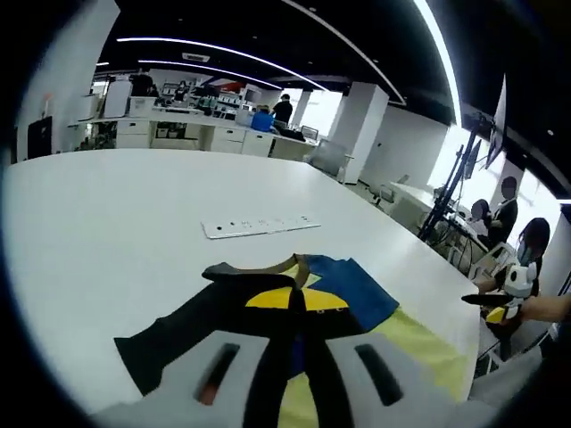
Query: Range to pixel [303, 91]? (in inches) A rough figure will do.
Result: 226 inches
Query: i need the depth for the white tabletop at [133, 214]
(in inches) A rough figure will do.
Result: 11 inches
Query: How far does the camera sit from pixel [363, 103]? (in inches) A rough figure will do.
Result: 142 inches
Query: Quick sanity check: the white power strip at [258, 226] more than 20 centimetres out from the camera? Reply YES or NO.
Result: YES
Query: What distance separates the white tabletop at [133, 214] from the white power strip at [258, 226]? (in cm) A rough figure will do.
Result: 28 centimetres
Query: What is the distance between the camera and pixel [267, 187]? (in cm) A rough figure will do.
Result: 61 centimetres
